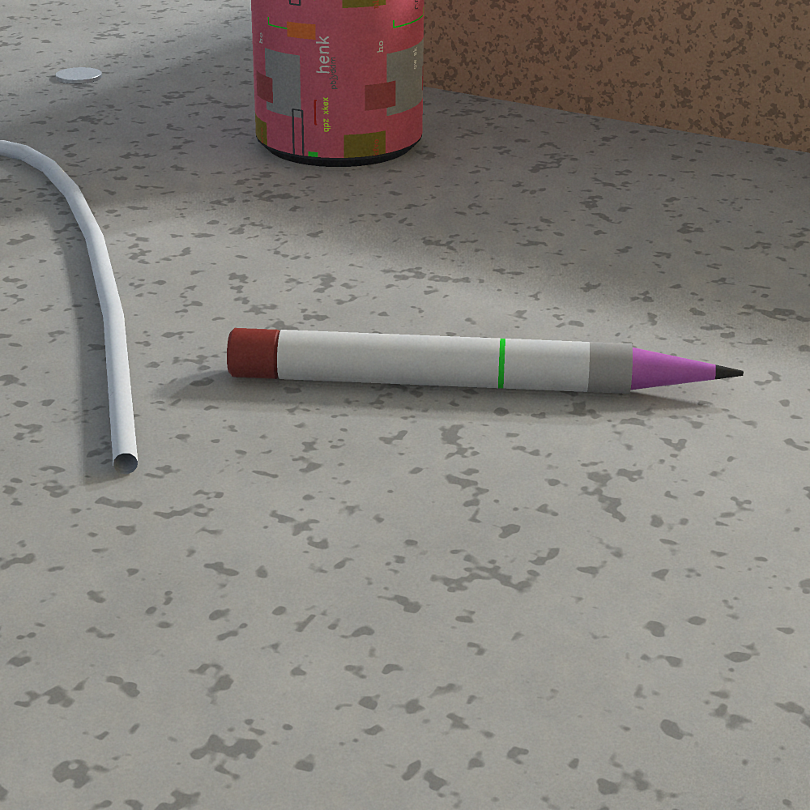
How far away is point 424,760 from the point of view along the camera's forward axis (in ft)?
0.984

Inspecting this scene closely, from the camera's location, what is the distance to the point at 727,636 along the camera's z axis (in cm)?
33.6

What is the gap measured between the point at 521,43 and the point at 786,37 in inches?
4.57

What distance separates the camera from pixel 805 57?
61.5cm

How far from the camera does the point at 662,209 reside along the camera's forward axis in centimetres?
57.0

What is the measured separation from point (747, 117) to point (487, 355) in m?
0.255

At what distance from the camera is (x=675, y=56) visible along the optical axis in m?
0.642

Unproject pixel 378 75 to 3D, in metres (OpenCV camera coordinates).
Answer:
(-0.010, -0.123, 0.593)

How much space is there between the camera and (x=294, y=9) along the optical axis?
58.1 centimetres

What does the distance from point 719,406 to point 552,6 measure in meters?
0.285

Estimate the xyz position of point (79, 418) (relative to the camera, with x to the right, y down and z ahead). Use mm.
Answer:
(-86, 4, 423)

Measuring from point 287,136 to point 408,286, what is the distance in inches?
5.03

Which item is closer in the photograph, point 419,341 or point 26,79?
point 419,341

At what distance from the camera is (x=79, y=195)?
56.1 centimetres

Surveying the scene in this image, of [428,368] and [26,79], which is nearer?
[428,368]

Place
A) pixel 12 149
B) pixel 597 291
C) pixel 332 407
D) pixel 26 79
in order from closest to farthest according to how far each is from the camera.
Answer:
1. pixel 332 407
2. pixel 597 291
3. pixel 12 149
4. pixel 26 79

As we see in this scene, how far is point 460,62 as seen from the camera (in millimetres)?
695
